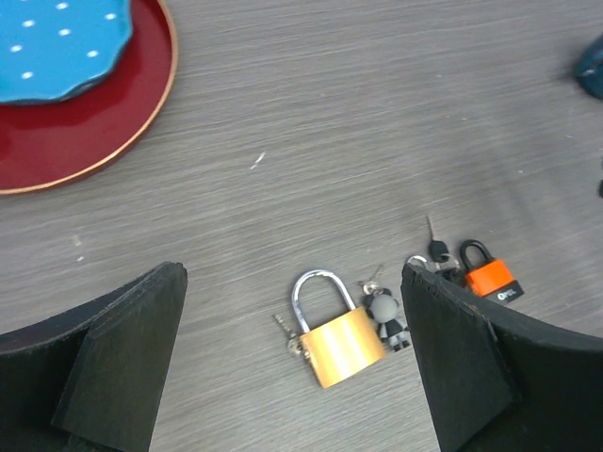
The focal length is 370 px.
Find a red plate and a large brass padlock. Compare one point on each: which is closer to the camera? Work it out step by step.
Red plate: at (105, 141), depth ~ 35.8 cm
Large brass padlock: at (344, 342), depth ~ 32.3 cm
Comparison: 32.3 < 35.8
Closer: large brass padlock
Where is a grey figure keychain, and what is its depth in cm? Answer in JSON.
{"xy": [388, 315], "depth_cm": 34.2}
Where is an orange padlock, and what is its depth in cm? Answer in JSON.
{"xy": [492, 277], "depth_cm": 36.5}
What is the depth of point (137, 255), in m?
0.337
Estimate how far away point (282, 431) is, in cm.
31.5
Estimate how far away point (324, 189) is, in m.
0.386
